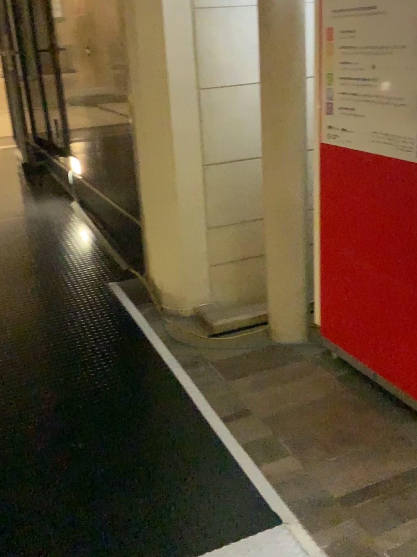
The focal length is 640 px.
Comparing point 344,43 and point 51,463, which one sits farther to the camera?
point 344,43

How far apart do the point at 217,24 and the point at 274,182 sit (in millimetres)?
923

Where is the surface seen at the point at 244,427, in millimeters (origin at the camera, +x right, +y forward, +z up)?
(147, 2655, -605)

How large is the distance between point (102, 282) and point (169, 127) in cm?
106

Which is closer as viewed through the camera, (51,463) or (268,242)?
(51,463)

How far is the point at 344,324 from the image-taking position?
2.99 m

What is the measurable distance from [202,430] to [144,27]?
78.3 inches

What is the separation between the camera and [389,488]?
2268mm

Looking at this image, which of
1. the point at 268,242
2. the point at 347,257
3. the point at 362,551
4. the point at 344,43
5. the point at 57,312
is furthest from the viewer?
the point at 57,312

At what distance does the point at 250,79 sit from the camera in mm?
3421

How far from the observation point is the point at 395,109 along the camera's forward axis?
2.35 metres

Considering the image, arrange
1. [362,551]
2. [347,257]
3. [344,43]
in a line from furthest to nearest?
[347,257], [344,43], [362,551]

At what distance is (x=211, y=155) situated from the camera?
3470 millimetres

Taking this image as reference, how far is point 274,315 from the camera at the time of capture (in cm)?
330

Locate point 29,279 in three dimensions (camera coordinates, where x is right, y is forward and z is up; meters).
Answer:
(-1.08, 3.89, 0.00)

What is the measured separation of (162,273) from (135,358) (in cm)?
76

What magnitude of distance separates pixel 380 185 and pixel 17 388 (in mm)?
1765

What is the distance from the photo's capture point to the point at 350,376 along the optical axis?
298 cm

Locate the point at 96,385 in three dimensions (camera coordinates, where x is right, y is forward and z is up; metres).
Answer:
(-0.49, 2.85, -0.47)

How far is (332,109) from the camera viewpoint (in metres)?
2.73

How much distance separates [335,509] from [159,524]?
581 millimetres

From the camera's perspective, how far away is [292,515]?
215cm

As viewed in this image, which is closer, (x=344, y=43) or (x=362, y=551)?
(x=362, y=551)
